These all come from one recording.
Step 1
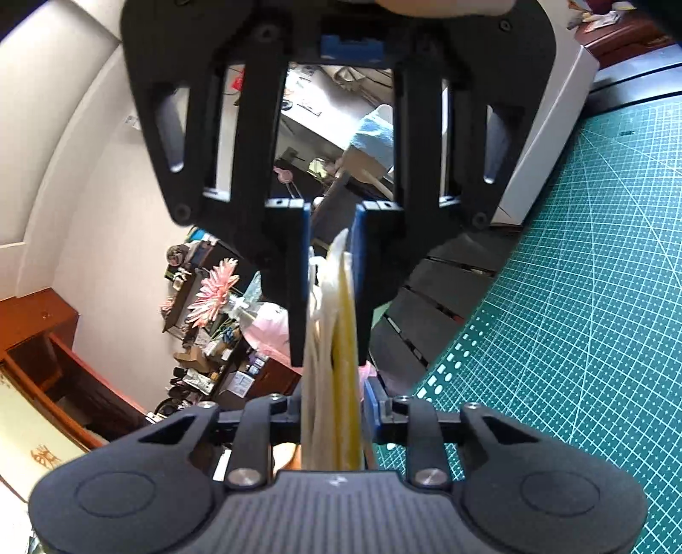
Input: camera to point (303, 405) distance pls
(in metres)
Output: 0.100 meters.
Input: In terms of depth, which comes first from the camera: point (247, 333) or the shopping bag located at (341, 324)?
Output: The shopping bag located at (341, 324).
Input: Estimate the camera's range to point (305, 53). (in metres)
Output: 0.062 meters.
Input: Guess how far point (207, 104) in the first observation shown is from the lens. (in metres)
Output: 0.069 meters.
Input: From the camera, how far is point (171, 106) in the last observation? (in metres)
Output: 0.070 meters.
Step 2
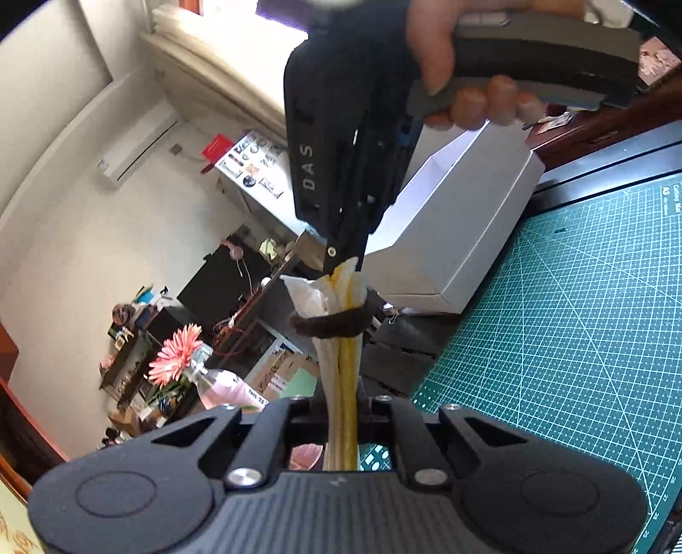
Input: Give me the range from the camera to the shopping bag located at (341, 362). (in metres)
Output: 0.100 meters.
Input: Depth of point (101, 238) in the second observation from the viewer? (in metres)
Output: 1.853 meters.
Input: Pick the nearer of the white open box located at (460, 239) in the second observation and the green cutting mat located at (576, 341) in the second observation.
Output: The green cutting mat.
